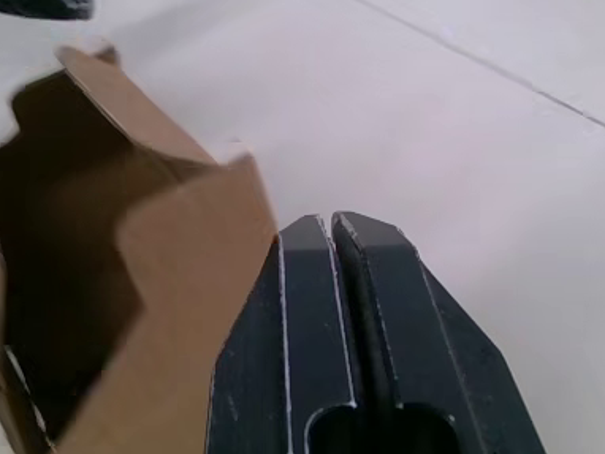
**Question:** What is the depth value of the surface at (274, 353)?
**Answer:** The camera is 63 mm from the surface at (274, 353).

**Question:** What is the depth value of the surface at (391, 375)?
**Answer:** The camera is 61 mm from the surface at (391, 375).

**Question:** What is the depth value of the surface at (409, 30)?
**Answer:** The camera is 329 mm from the surface at (409, 30).

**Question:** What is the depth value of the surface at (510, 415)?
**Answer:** The camera is 61 mm from the surface at (510, 415).

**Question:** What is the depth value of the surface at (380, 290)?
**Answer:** The camera is 69 mm from the surface at (380, 290).

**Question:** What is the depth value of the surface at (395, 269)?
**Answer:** The camera is 73 mm from the surface at (395, 269).

